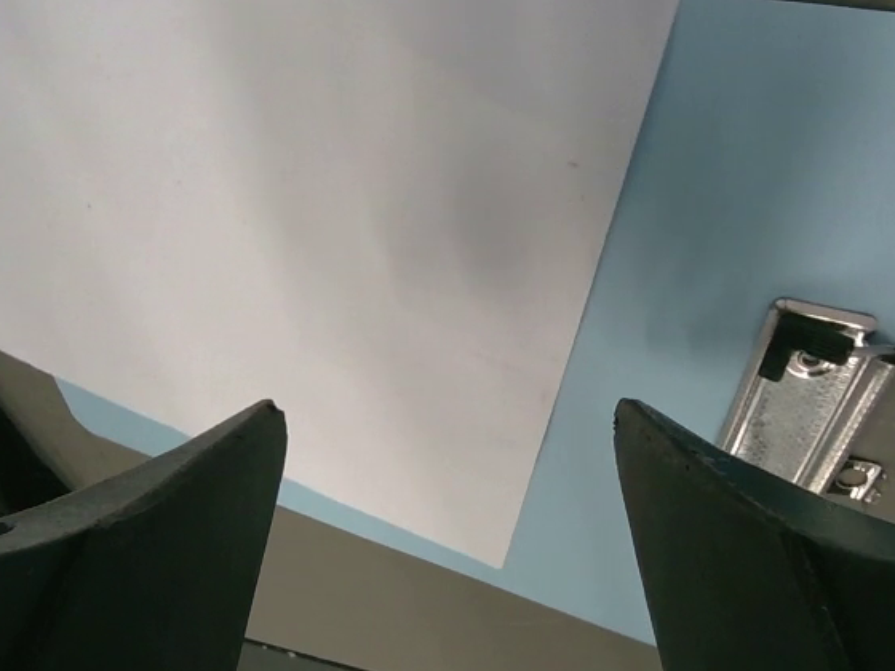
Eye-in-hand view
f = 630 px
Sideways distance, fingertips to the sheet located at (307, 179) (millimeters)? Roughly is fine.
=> 41 mm to the left.
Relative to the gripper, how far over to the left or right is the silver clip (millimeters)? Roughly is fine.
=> 90 mm to the right.
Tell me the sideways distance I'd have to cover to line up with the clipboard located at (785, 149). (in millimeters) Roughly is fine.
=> 70 mm to the right.
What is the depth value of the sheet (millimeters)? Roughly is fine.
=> About 177 mm.
